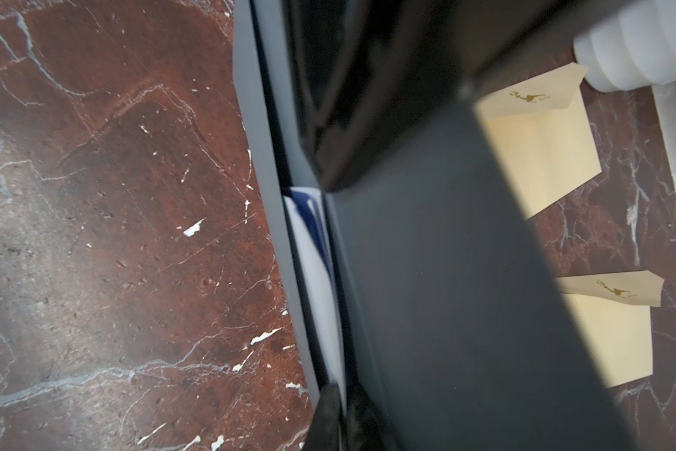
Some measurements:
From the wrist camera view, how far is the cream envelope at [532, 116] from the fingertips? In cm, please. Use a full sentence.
The cream envelope at [532, 116] sits 29.4 centimetres from the gripper's fingertips.
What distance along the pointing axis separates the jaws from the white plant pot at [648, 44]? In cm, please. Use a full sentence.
Counting only the direction the gripper points, the white plant pot at [648, 44] is ahead of the jaw tips by 22.5 centimetres.
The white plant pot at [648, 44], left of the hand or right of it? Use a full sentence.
The white plant pot at [648, 44] lies to the gripper's right.
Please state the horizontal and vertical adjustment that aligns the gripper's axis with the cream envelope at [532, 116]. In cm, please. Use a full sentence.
To center the cream envelope at [532, 116] on the tool axis, the gripper moves 17.8 centimetres right and 5.6 centimetres up.
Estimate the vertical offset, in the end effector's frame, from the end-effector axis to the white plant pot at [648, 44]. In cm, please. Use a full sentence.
The up/down move of the end effector in its own frame that lines it up with the white plant pot at [648, 44] is 11.0 centimetres up.
